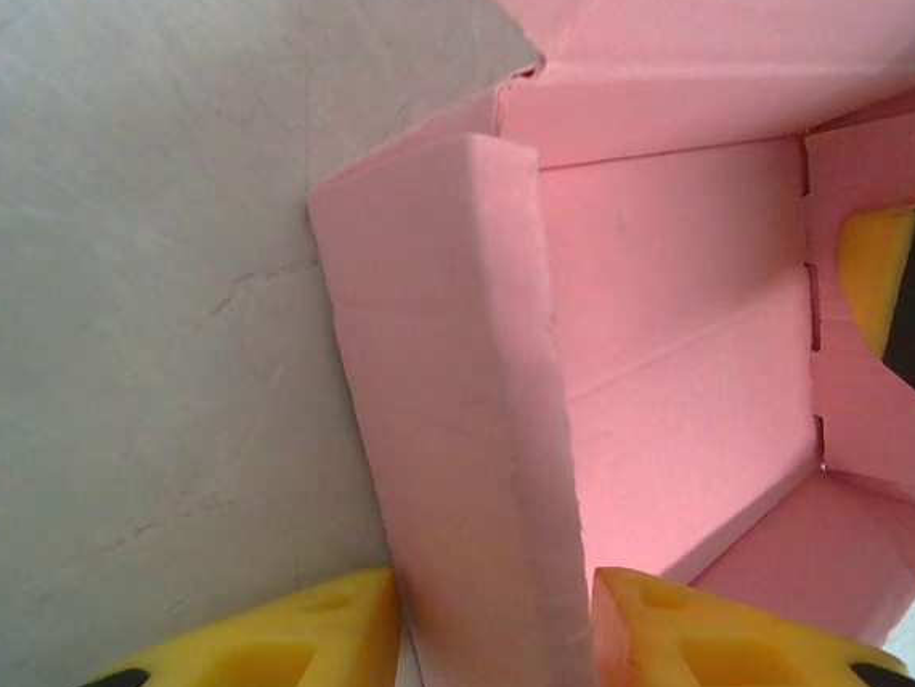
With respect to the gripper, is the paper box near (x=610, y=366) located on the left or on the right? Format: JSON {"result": "right"}
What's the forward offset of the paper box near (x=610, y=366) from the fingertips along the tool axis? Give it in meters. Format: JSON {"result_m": 0.045}
